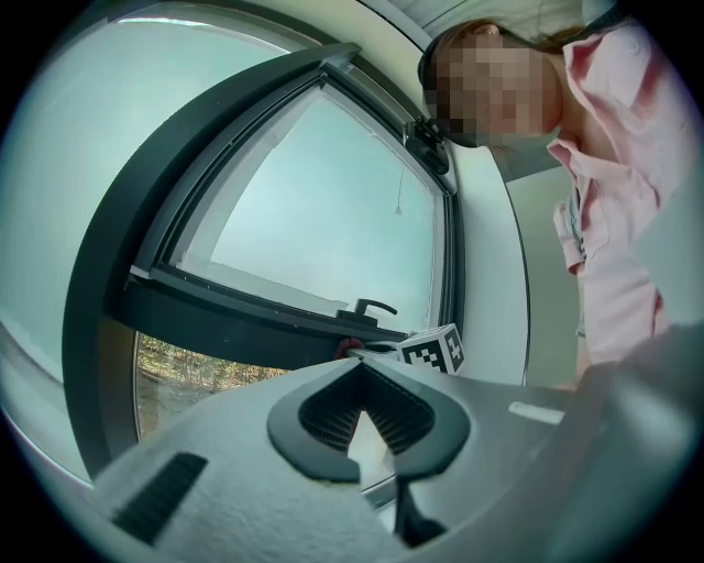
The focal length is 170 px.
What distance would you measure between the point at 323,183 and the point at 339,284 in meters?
0.28

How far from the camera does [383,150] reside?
591mm

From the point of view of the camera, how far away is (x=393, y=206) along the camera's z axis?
574 millimetres

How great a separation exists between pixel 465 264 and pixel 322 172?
672 mm

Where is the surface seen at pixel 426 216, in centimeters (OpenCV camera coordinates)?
(33.0, -29.4, 71.8)

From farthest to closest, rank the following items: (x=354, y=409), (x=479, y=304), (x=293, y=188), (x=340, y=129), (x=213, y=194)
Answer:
(x=479, y=304), (x=340, y=129), (x=293, y=188), (x=213, y=194), (x=354, y=409)

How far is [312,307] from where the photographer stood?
0.36 m

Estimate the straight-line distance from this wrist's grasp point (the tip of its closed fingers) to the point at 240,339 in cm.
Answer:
21.3

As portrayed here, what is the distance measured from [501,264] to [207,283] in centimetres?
87.3

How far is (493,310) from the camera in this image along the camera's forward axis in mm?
519

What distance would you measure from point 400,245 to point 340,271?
0.892ft

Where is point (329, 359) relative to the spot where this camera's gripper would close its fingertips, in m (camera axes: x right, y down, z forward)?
(-0.058, 0.101, 0.189)

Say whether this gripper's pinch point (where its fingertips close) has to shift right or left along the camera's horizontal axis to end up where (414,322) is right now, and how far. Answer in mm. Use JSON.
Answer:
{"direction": "right", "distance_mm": 206}

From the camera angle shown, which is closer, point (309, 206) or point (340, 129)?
point (309, 206)

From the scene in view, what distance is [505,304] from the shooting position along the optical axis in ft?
1.61

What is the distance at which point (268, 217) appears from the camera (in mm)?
320

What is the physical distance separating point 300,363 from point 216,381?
0.19 meters

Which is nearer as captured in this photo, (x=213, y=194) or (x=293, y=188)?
(x=213, y=194)

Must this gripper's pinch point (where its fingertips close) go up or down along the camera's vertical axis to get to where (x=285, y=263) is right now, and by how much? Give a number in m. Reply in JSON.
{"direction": "up", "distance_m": 0.086}

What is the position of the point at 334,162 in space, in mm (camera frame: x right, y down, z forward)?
(-61, -348, 436)

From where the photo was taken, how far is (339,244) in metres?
0.42

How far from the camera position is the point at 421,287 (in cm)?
63.2

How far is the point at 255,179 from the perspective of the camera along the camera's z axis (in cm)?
30.4

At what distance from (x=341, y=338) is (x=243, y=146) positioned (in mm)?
439

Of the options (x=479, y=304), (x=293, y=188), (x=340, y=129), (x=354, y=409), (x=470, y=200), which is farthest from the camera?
(x=470, y=200)

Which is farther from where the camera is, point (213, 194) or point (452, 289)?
point (452, 289)

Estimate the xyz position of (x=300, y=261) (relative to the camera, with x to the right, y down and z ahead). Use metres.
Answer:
(-0.120, -0.039, 0.356)
